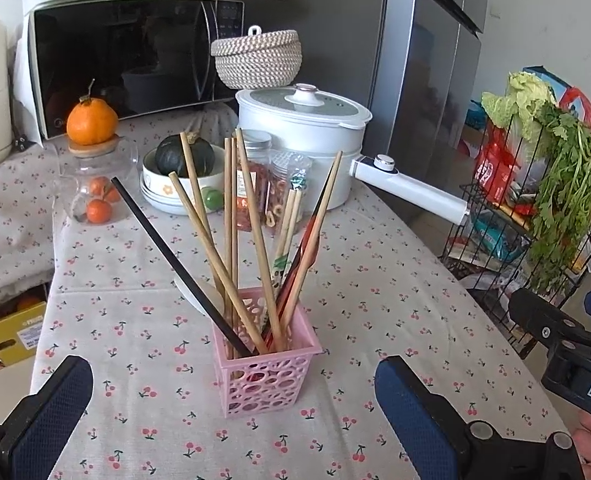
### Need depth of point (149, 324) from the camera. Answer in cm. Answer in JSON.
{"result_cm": 34.8}

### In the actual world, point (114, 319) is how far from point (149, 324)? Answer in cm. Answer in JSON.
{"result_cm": 4.5}

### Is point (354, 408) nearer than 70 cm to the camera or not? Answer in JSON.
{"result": true}

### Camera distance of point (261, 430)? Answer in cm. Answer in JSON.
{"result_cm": 27.5}

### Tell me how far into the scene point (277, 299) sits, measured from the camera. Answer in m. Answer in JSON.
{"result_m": 0.285}

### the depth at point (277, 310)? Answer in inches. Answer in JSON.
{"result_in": 10.6}

